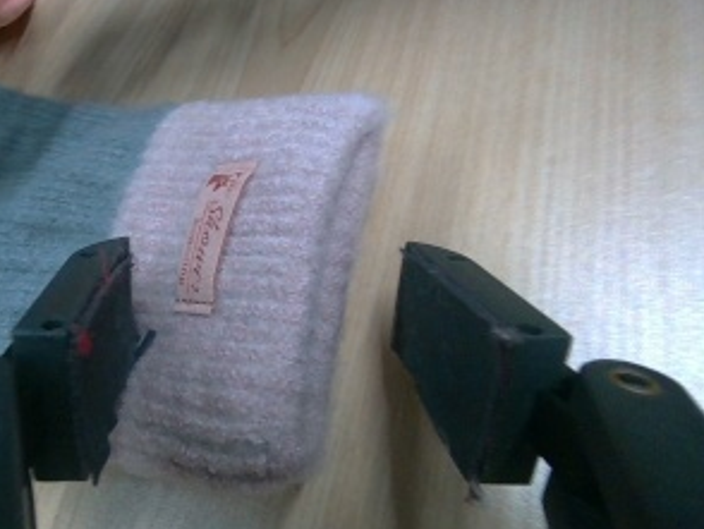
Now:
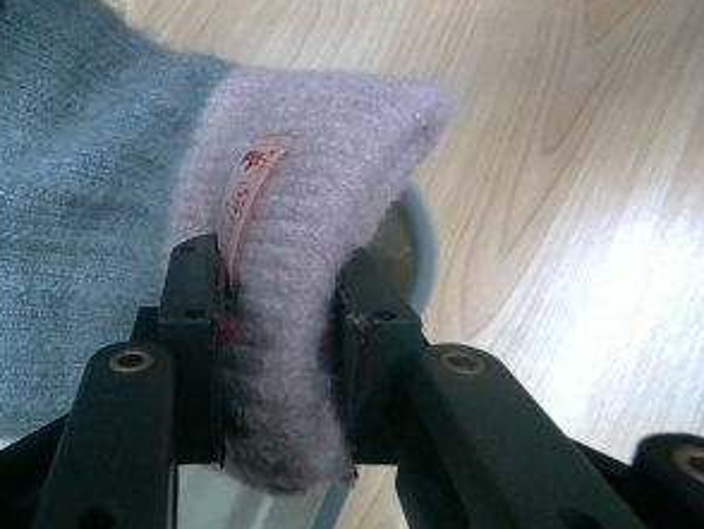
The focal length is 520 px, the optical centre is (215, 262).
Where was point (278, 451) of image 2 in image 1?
moved
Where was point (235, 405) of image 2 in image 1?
moved
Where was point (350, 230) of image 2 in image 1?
moved
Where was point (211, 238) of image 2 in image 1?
moved
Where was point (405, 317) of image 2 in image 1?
on the gripper
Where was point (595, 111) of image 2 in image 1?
out of view
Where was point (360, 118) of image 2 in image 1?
moved
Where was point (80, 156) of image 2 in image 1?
moved
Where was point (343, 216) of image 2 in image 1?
moved
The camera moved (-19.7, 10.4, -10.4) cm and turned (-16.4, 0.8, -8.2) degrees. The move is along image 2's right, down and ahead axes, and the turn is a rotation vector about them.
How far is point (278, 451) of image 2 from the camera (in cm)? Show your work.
In image 1: it moved, so can't triangulate
Depth: about 8.9 cm
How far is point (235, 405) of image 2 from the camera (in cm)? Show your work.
In image 1: it moved, so can't triangulate
Depth: about 9.2 cm
